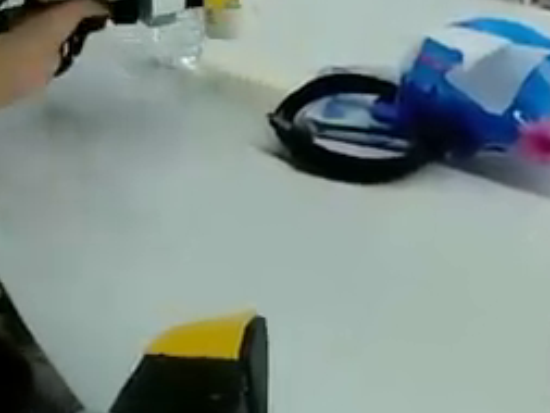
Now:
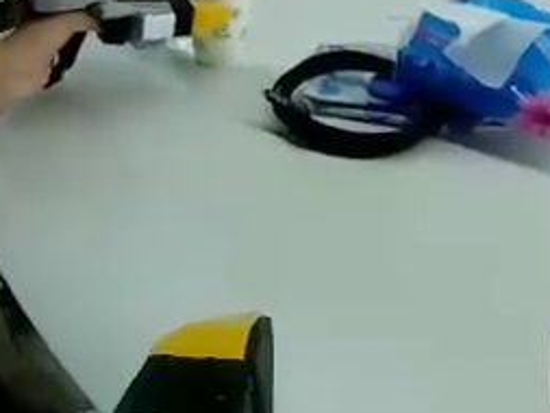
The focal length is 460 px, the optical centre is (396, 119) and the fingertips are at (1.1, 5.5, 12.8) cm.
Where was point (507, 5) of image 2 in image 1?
[509, 30]
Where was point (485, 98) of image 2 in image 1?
[487, 124]
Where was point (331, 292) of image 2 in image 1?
[331, 315]
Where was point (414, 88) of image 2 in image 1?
[416, 112]
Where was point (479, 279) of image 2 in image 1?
[479, 304]
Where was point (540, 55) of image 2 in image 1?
[541, 81]
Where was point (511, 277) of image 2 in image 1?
[512, 302]
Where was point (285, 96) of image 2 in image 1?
[288, 120]
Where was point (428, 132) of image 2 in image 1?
[431, 158]
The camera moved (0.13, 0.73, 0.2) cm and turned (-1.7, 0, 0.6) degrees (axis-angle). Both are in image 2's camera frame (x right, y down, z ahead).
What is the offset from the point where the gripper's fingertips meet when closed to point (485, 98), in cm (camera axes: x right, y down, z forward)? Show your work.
Same point in image 1: (487, 124)
Lens distortion: too large to triangulate
Estimated depth ≈ 31.2 cm
Right of the camera ≈ 6.2 cm
Down from the camera ≈ -1.4 cm
Offset = (right, down, depth) − fingertips = (6.2, -1.4, 31.2) − (1.1, 5.5, 12.8) = (5.1, -6.9, 18.4) cm
Is that point where the fingertips would close? no
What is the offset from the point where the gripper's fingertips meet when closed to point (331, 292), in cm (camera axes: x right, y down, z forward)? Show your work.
Same point in image 1: (331, 315)
Lens distortion: too large to triangulate
Estimated depth ≈ 18.9 cm
Right of the camera ≈ -2.8 cm
Down from the camera ≈ 7.6 cm
Offset = (right, down, depth) − fingertips = (-2.8, 7.6, 18.9) − (1.1, 5.5, 12.8) = (-3.9, 2.1, 6.1) cm
Is that point where the fingertips would close? no
